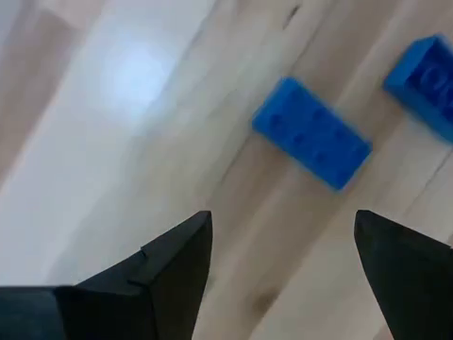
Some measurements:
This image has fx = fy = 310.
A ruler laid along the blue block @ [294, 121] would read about 6 cm.
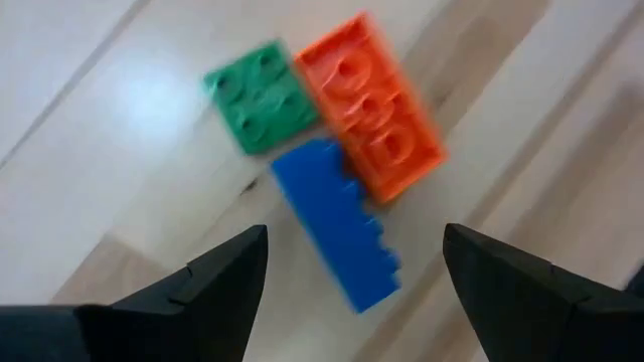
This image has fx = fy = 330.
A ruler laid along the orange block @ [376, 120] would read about 6 cm.
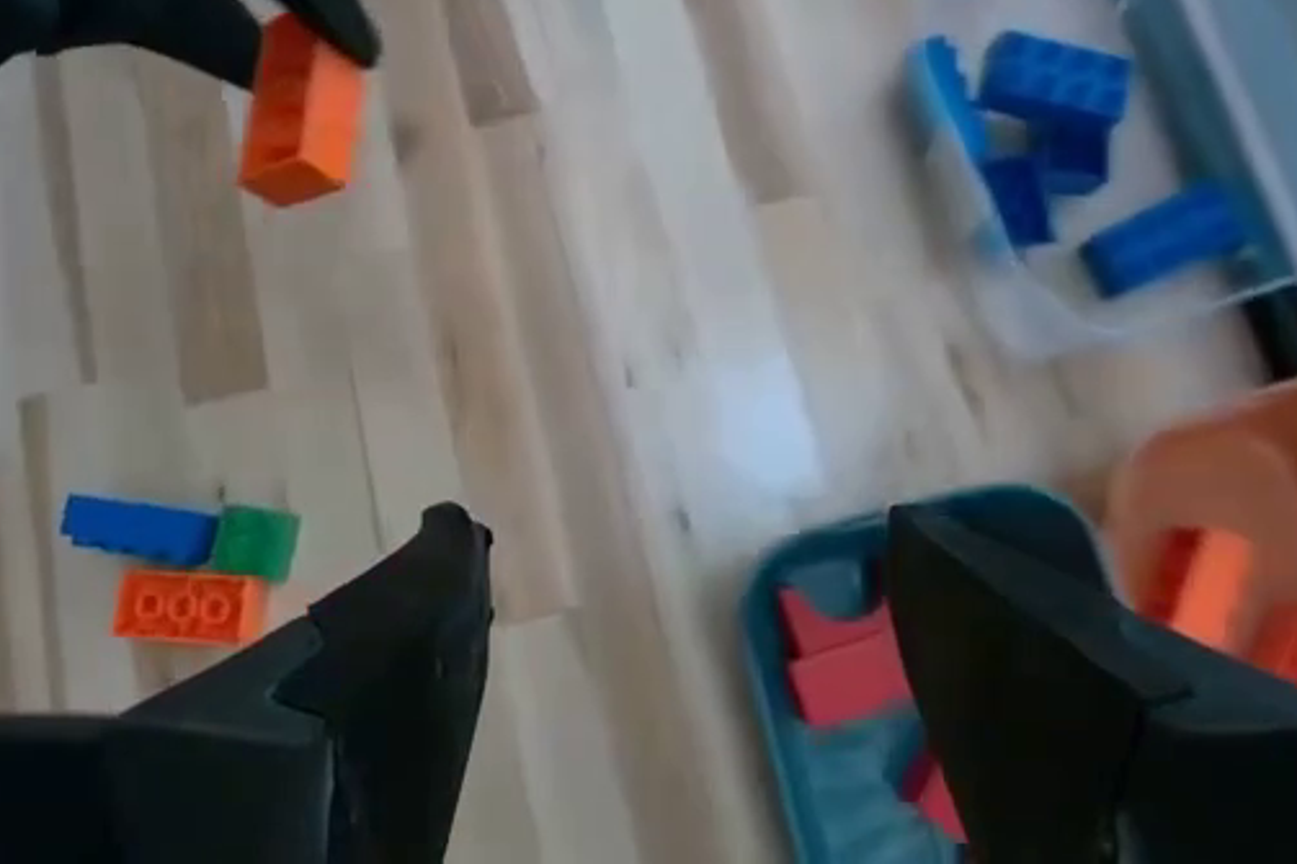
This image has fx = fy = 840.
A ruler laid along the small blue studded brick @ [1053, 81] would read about 7 cm.
